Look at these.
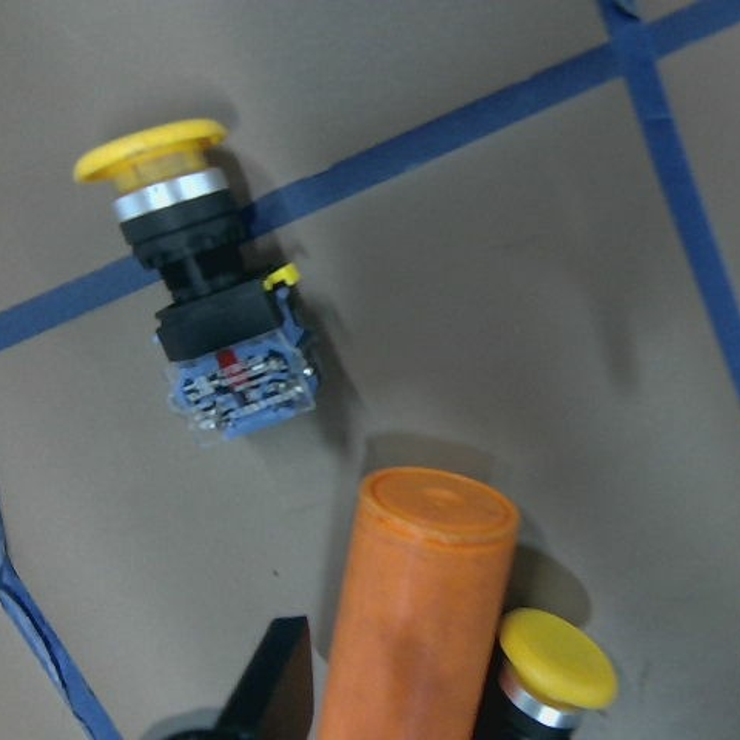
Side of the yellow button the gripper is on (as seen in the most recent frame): left
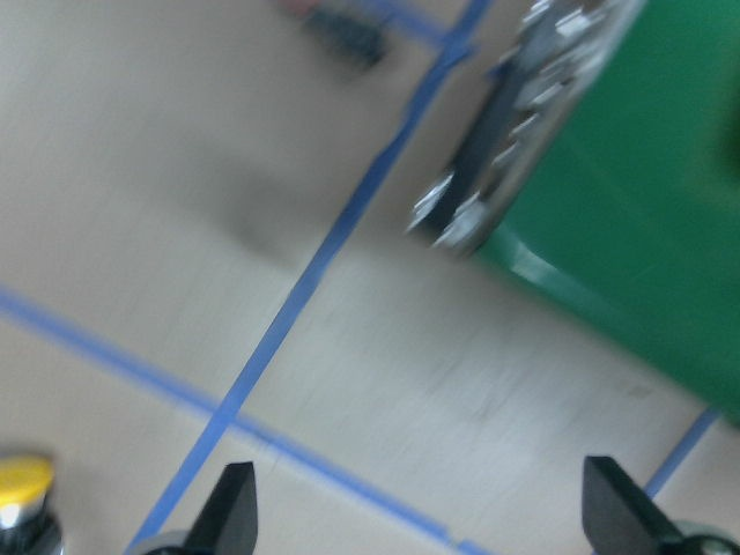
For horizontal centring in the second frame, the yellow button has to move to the right.
